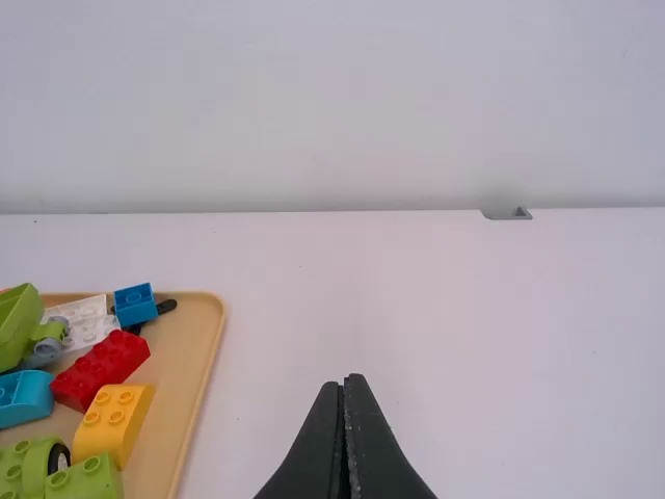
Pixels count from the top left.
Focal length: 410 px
> In the camera image, which side of the hollow rectangular yellow plastic block seen at (109, 428), left or right, is the one farther from the gripper?
left
> If you covered the half of the photo that doesn't show the hollow rectangular yellow plastic block seen at (109, 428), which half would stay visible, left or right?
left
> Which side should I shove the round black wheel seen at (58, 456) from, left or right, so it slides out of the frame across the more distant side edge?
left
> If this photo were flipped vertically, which side would the round black wheel seen at (58, 456) be on, right or left?
left
